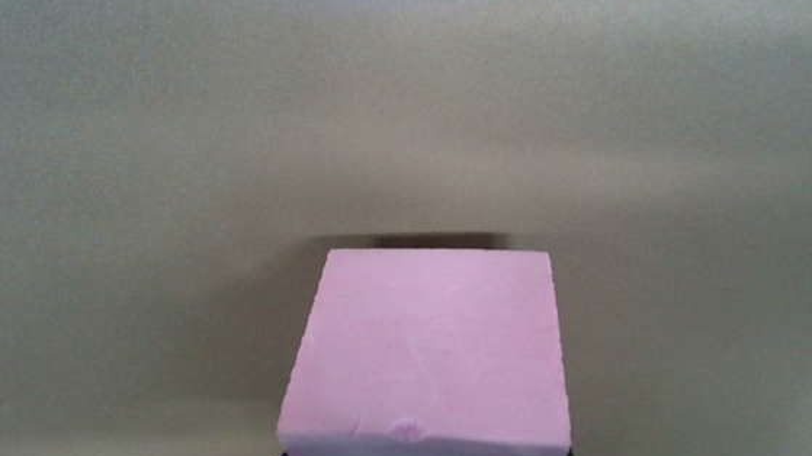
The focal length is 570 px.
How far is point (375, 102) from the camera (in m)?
0.157
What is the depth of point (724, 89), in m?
0.167
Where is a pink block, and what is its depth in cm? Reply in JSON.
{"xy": [424, 424], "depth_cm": 11.9}
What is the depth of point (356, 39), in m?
0.149
